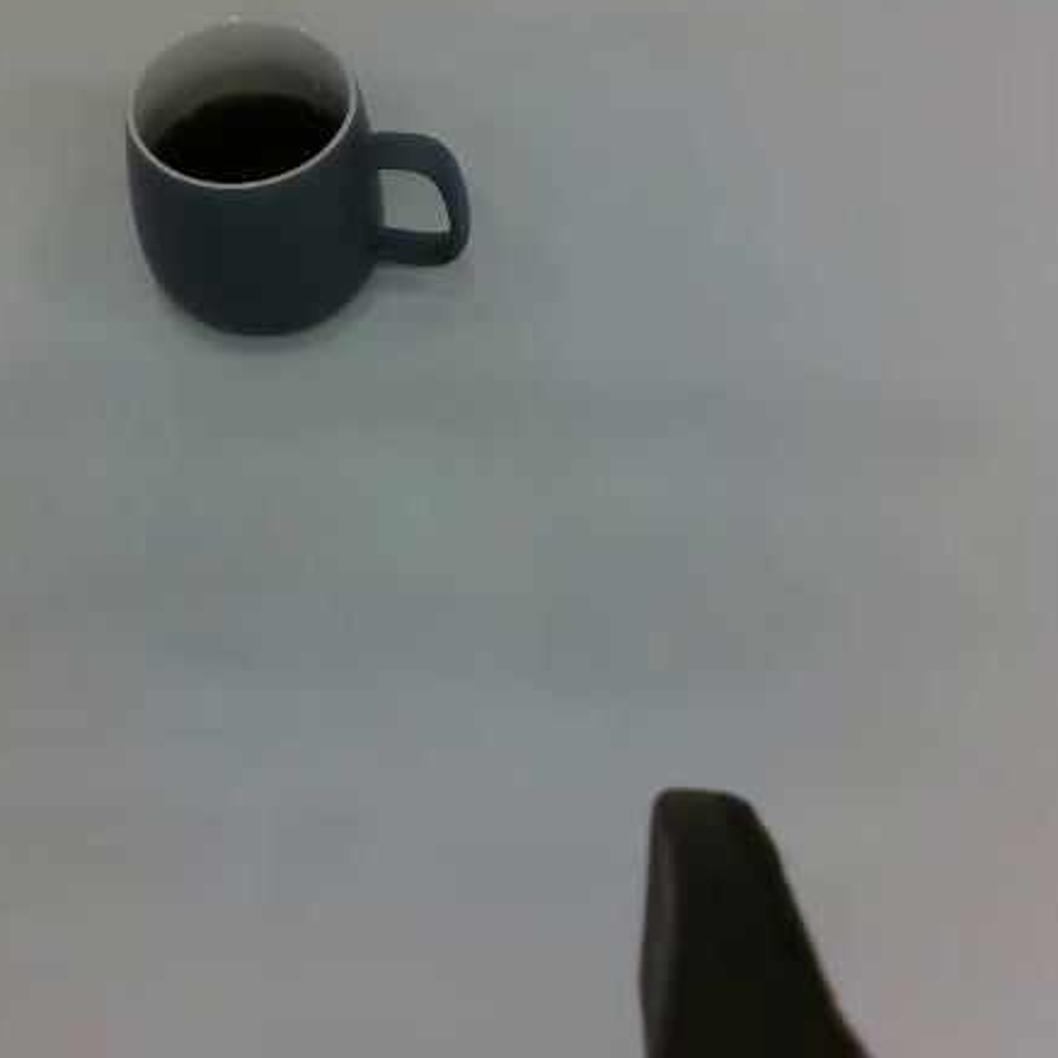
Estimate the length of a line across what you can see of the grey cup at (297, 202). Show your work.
Physical size ≈ 10.6 cm
Opposite edges: (215, 28), (345, 304)
Apparent size = √((345 − 215)² + (304 − 28)²) = 305 px
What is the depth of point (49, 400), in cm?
49.6
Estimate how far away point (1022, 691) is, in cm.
44.8
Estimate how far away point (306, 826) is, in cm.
42.8
